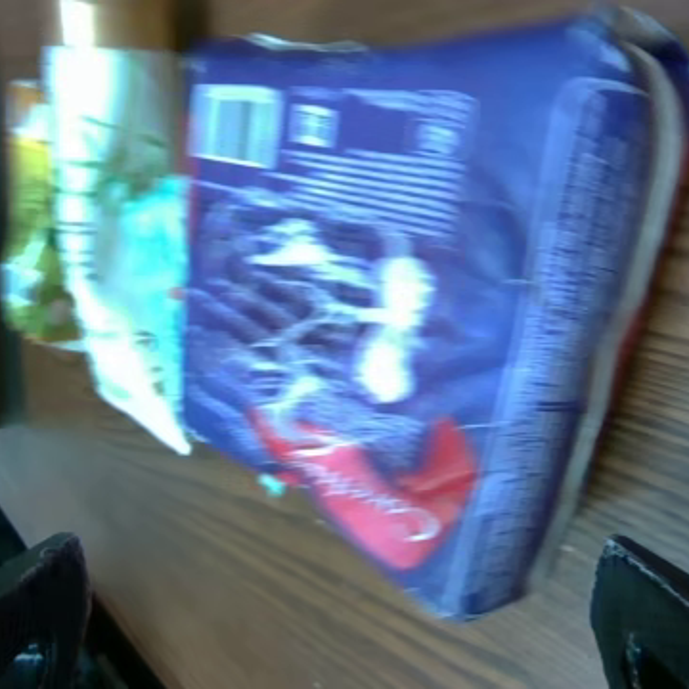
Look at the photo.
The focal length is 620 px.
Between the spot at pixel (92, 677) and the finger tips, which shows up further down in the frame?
In the frame, the spot at pixel (92, 677) appears further down.
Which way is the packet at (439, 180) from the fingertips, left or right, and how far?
Roughly 1.9 cm to the right for the packet at (439, 180).
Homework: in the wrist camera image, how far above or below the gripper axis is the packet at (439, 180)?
5.0 cm up relative to the gripper axis.
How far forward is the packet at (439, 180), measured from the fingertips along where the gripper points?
4.8 cm more.
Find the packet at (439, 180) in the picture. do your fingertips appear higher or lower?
The fingertips are lower in the picture.
